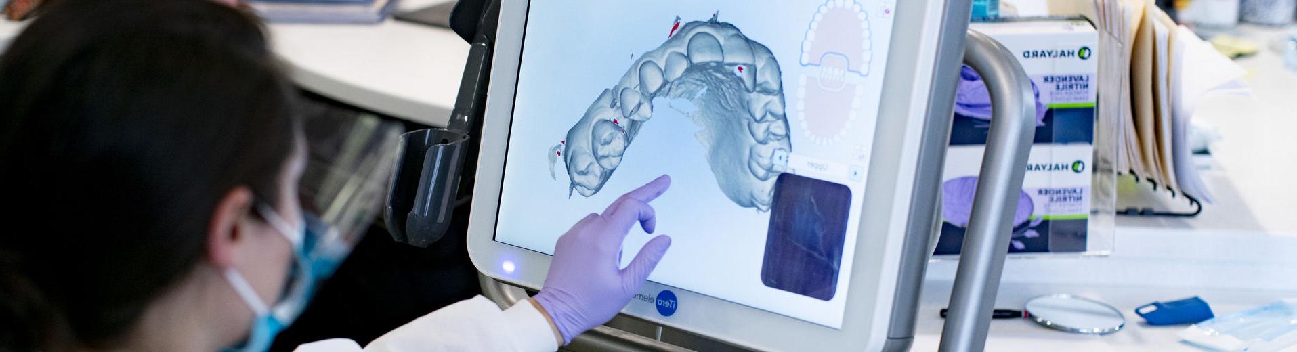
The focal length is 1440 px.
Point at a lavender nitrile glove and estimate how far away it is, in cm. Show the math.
Position in the image: (598, 263)
Endpoints: (555, 325), (664, 175)
Size in the image = √((664 - 555)² + (325 - 175)²) = 185 px
Actual size ≈ 16.0 cm
Distance = focal length × actual size / size in the image = 1440 × 16.0 / 185 = 124.5 cm
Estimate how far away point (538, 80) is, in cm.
130.8
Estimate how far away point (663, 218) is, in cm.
124.2
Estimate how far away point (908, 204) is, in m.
1.148
